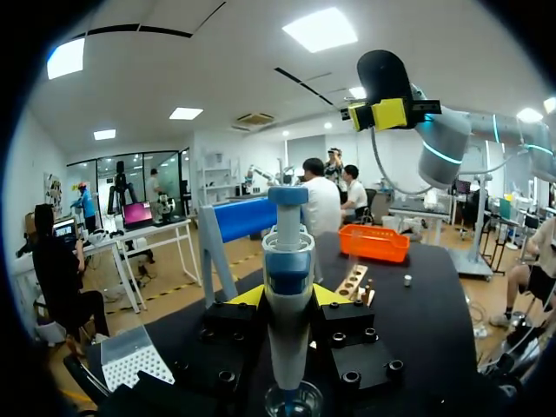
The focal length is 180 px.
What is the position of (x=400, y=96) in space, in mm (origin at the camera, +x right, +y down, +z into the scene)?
(142, -151, 160)

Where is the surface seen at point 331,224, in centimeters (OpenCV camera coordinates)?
(42.4, 6.7, 173.2)

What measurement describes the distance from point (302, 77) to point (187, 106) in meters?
2.177

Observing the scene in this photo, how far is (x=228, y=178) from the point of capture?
4.959m

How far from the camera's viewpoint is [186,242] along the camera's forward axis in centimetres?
314.2

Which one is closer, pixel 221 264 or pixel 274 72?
pixel 221 264

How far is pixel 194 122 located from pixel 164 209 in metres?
3.006

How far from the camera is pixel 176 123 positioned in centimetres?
335.9

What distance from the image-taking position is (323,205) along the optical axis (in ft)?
5.512

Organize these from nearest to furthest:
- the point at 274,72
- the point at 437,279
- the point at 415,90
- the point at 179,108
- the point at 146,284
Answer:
the point at 415,90 < the point at 437,279 < the point at 146,284 < the point at 274,72 < the point at 179,108

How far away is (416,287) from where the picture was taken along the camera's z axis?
0.429 m

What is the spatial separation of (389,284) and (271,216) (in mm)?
406

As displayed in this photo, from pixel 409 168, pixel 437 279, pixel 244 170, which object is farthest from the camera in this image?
pixel 244 170

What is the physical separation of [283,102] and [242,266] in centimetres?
308.6

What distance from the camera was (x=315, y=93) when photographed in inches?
106.92

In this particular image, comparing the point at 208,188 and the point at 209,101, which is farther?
the point at 208,188

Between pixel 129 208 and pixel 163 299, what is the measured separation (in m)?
1.024

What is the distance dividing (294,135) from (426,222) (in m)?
4.650

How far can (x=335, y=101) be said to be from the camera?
3032 mm

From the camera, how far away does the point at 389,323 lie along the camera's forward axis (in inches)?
12.62

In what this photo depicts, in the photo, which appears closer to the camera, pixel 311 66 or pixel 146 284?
pixel 146 284

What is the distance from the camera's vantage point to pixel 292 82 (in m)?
2.348

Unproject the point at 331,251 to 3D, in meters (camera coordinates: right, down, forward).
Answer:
(0.188, 0.144, 0.761)
